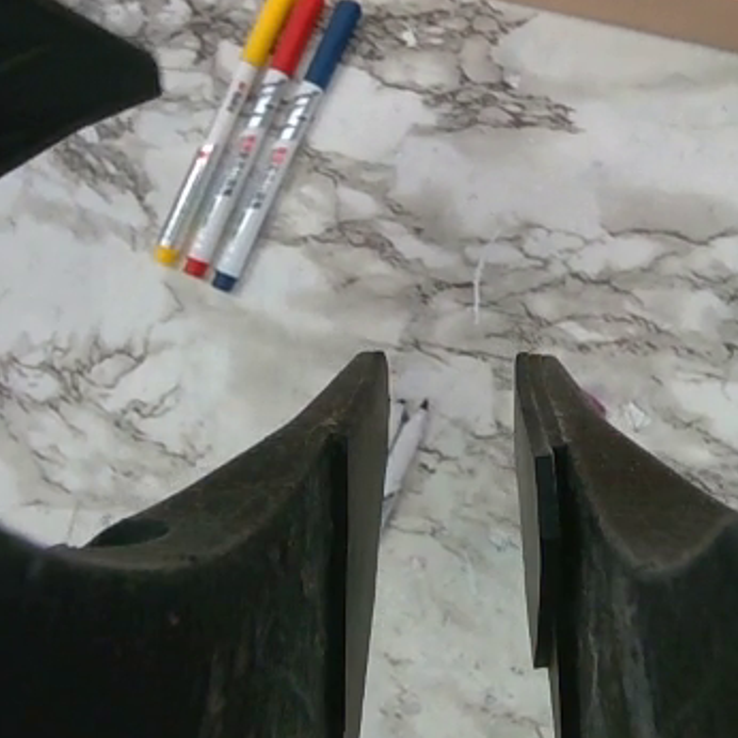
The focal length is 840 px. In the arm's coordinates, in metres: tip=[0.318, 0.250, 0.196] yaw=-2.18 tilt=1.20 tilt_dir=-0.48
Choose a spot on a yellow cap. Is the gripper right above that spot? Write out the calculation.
Yellow cap: pixel (280, 1)
Where the gripper would land: (608, 450)
Offset right in the picture ~ -0.138 m
Offset up in the picture ~ 0.205 m
Picture right, in the arm's axes = (cos(yaw), sin(yaw)) = (cos(-2.18), sin(-2.18)) = (-0.572, -0.820)
Picture up, in the arm's axes = (-sin(yaw), cos(yaw)) = (0.820, -0.572)
Move = offset right * picture right + offset up * picture up = -0.138 * (-0.572, -0.820) + 0.205 * (0.820, -0.572) = (0.247, -0.004) m
Target = tip + move = (0.318, 0.250) + (0.247, -0.004) = (0.565, 0.246) m
Length of the move = sqrt(0.247**2 + (-0.004)**2) = 0.247 m
Lined up (within 0.02 m)? 0.247 >= 0.02, so no
